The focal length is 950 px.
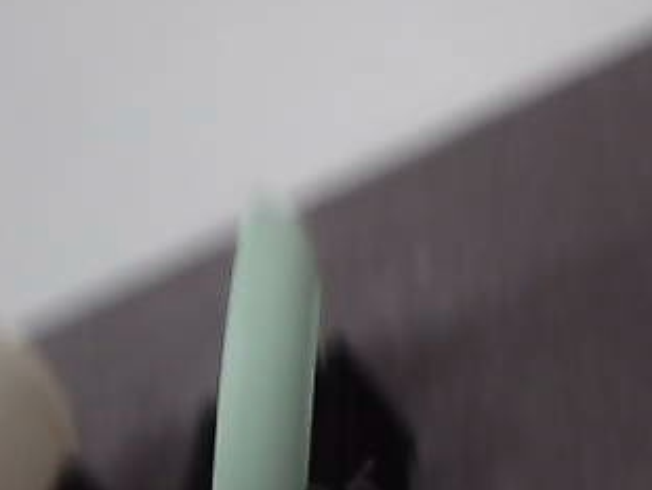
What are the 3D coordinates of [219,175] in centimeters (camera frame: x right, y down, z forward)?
(-9.0, -5.8, 80.7)

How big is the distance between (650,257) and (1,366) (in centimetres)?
33.5

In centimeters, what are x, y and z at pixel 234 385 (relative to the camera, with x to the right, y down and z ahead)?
(-3.0, 4.7, 31.3)

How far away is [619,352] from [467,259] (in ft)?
0.51

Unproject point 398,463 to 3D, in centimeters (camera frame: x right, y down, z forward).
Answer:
(3.6, 10.7, 46.1)

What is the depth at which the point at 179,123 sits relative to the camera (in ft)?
2.57

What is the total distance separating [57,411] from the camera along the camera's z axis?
0.49 m

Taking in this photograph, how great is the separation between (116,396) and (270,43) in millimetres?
294

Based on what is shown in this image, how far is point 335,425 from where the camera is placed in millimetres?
405

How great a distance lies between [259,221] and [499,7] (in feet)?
1.39

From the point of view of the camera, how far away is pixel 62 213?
83.7cm

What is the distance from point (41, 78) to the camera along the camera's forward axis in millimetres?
773

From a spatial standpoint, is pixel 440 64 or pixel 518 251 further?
pixel 440 64

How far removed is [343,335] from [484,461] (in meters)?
0.17

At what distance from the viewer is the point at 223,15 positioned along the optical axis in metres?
0.73

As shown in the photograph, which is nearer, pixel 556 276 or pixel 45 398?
pixel 45 398

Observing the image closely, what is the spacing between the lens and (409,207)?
698 millimetres

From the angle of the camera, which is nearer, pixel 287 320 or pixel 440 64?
pixel 287 320

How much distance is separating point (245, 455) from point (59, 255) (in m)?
0.59

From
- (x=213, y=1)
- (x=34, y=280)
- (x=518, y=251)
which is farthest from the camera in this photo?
(x=34, y=280)

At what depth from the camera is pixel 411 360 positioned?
54.8cm

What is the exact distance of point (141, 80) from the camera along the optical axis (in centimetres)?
76.8

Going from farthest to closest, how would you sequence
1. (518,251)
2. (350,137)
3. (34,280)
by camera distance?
1. (34,280)
2. (350,137)
3. (518,251)
